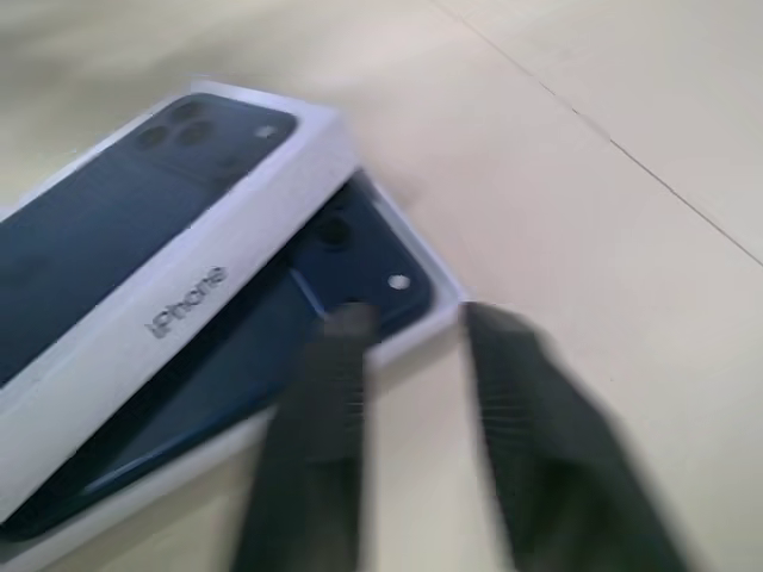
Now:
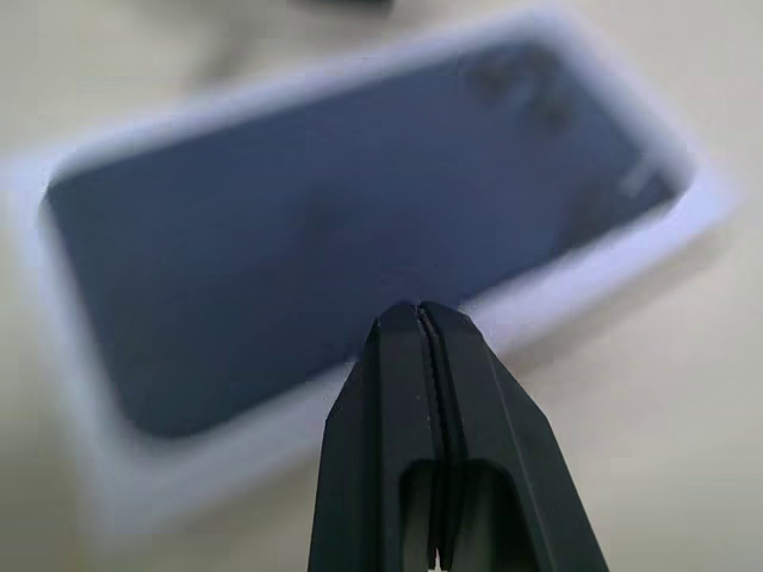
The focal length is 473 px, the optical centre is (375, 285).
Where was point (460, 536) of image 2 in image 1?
on the gripper
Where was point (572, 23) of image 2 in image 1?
[386, 171]
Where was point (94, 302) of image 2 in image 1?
out of view
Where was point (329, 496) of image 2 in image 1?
on the gripper
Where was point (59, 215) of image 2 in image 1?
out of view
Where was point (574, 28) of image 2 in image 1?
[387, 175]
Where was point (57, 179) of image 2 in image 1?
out of view
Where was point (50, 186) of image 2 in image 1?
out of view
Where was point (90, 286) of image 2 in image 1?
out of view
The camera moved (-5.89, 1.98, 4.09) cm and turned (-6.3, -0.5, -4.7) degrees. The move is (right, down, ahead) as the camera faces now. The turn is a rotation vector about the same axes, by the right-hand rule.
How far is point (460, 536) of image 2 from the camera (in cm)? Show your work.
In image 1: it moves with the camera, so can't triangulate
Estimated depth ≈ 6.3 cm
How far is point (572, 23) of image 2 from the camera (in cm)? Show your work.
In image 1: (386, 171)
Lens distortion: small
Corrected for the turn = (386, 171) rotated by (6.3, 0.5, 4.7) degrees = (402, 116)
Disparity in x = 402 - 572 = -170 px
Pixels from centre = 402 - 375 = 27 px
Depth = (focal length · move right - pixels from centre · move ahead) / disparity = (473 · (-5.89) - 27 · 4.09) / (-170) = (-2785.97 - 110.43) / (-170) = -2896.4 / (-170) = 17.0 cm
